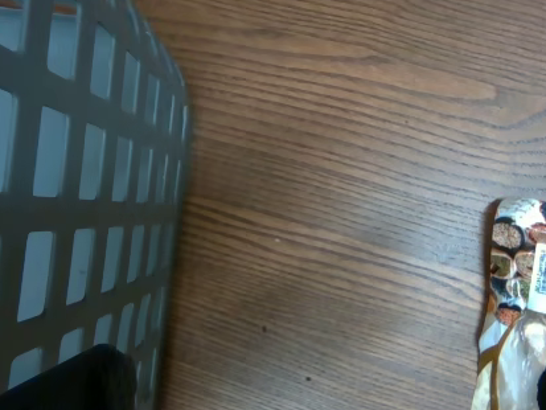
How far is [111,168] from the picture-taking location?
191 mm

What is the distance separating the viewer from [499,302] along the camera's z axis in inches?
9.86

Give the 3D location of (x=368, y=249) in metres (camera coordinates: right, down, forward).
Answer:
(0.065, 0.030, 0.283)

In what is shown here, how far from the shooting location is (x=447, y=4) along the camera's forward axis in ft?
0.92

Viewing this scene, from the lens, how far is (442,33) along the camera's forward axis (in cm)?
28.0

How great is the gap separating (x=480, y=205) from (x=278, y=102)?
0.15 metres

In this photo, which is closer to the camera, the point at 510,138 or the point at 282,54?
the point at 510,138

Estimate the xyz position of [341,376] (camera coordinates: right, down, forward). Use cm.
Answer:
(4.7, 11.6, 28.4)

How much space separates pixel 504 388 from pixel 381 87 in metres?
0.21

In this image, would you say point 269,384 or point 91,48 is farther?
point 269,384

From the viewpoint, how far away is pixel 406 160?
28.1cm

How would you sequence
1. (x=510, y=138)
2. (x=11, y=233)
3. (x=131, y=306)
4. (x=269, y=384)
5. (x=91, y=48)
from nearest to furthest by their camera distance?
(x=11, y=233) < (x=91, y=48) < (x=131, y=306) < (x=510, y=138) < (x=269, y=384)

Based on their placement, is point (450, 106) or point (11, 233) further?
point (450, 106)

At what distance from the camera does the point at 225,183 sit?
0.30 meters

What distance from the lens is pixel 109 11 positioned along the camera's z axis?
0.568 ft

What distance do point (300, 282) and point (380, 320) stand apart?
0.195ft

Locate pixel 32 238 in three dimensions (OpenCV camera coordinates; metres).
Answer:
(-0.073, 0.011, 0.142)

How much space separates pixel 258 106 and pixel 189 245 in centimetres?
10.7

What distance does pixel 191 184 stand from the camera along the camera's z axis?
1.019 feet

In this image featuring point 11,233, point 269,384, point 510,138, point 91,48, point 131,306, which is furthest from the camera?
point 269,384

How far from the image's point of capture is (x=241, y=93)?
30.6cm

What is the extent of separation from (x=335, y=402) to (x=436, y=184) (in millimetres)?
163
